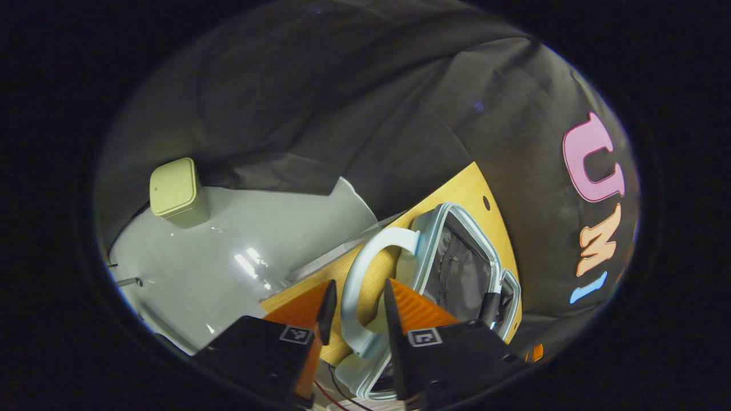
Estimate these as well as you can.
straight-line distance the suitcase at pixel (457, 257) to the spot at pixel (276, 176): 73.7 cm
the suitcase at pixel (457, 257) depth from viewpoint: 22.5 cm
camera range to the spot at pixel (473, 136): 53.8 cm
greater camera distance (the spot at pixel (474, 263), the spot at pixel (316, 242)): the spot at pixel (316, 242)
